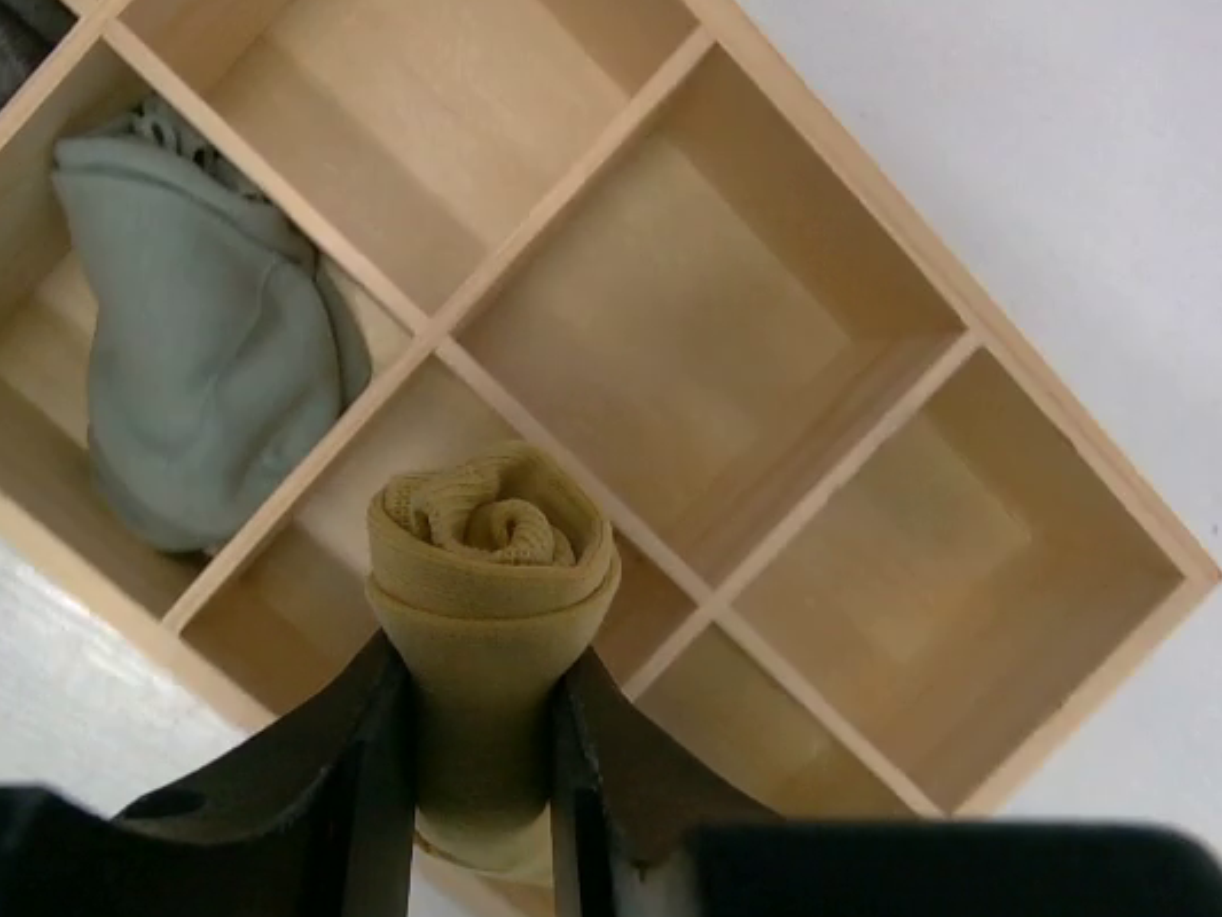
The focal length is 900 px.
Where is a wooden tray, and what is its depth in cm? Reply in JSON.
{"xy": [613, 248], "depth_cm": 21.3}
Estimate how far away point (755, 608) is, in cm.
23.4
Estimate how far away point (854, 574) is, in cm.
23.5
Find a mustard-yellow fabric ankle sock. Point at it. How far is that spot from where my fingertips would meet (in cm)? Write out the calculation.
Where the fingertips would meet: pixel (490, 642), depth ≈ 14.9 cm
Mustard-yellow fabric ankle sock: pixel (496, 565), depth ≈ 11.4 cm
Ahead = object depth - fingertip depth = 11.4 - 14.9 = -3.5 cm
Right of the fingertips ≈ 0.2 cm
Down from the fingertips ≈ -1.4 cm
Straight-line distance = sqrt(ahead^2 + right^2 + down^2) = sqrt((-3.5)^2 + 0.2^2 + (-1.4)^2) = 3.8 cm
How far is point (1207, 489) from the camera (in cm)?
24.3
